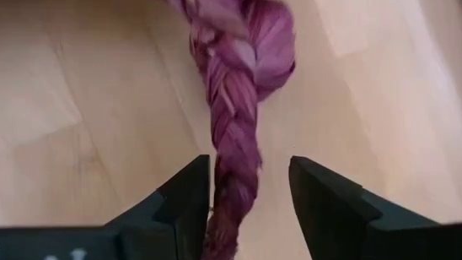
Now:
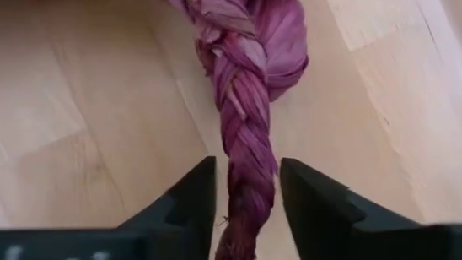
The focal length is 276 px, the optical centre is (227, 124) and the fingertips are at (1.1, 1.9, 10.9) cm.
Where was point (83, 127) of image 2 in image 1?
[78, 119]
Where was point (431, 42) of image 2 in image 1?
[412, 52]
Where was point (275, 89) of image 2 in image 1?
[263, 89]
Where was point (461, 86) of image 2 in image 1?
[436, 94]
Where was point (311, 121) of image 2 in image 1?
[297, 122]
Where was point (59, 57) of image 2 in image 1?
[56, 49]
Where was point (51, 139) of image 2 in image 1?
[47, 131]
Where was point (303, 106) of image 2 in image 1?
[291, 108]
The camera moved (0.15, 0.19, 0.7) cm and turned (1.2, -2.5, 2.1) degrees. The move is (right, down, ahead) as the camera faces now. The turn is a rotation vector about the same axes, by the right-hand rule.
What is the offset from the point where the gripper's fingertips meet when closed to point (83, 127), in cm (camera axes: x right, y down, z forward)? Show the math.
In image 1: (78, 119)
Lens distortion: small
With the camera's turn undone = (78, 119) rotated by (-1.2, 2.5, -2.1) degrees = (93, 130)
Disparity in x = 93 - 83 = 10 px
Pixels from centre = 93 - 227 = -134 px
Depth = (focal length * move right - pixels from centre * move ahead) / disparity = (276 * 0.15 - (-134) * 0.7) / 10 = (41.4 - (-93.8)) / 10 = 135.2 / 10 = 13.5 cm
Right of the camera = (x - centre x) * depth / focal length = (83 - 227) * 13.5 / 276 = -7.0 cm
Down from the camera = (y - centre y) * depth / focal length = (127 - 124) * 13.5 / 276 = 0.1 cm
Offset = (right, down, depth) - fingertips = (-7.0, 0.1, 13.5) - (1.1, 1.9, 10.9) = (-8.1, -1.8, 2.6) cm
Would the fingertips close on that exact spot? no
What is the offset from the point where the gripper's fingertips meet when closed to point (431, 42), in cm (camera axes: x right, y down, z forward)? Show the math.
In image 1: (412, 52)
Lens distortion: small
With the camera's turn undone = (412, 52) rotated by (-1.2, 2.5, -2.1) degrees = (426, 49)
Disparity in y = 49 - 42 = 7 px, too small to triangulate
Depth by eye: about 15.9 cm
Right of the camera: about 11.9 cm
Down from the camera: about -4.8 cm
Offset = (right, down, depth) - fingertips = (11.9, -4.8, 15.9) - (1.1, 1.9, 10.9) = (10.8, -6.7, 5.0) cm
Would the fingertips close on that exact spot? no
